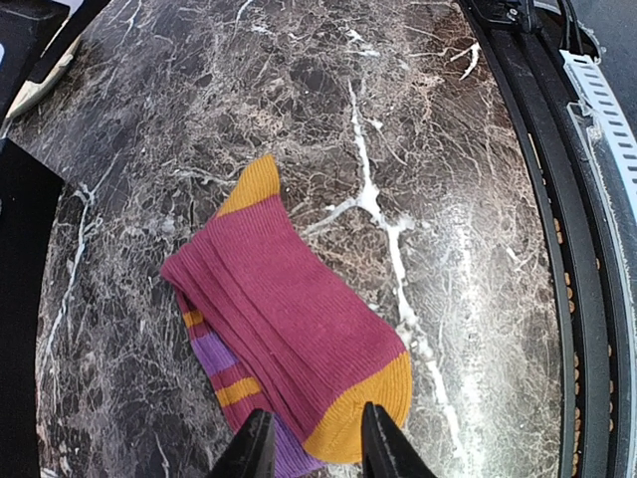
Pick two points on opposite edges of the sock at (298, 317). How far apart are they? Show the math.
Real size ≈ 7.0 cm
Edges: (242, 363), (342, 282)
Size in the image = √((342 - 242)² + (363 - 282)²) = 129 px
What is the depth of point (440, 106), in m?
0.221
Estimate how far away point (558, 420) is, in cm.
14.2
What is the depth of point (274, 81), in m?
0.250
